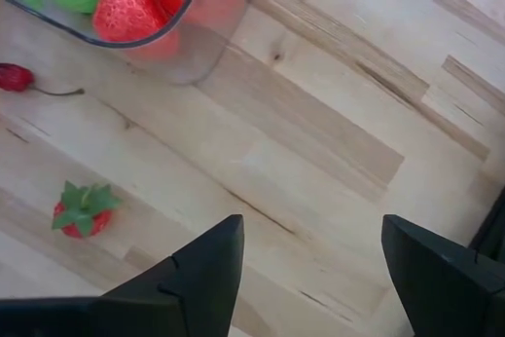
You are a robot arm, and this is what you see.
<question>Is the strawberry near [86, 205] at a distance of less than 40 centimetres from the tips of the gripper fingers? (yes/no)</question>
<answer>yes</answer>
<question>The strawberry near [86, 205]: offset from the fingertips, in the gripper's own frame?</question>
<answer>14.2 centimetres to the left, 3.4 centimetres down and 8.5 centimetres forward</answer>
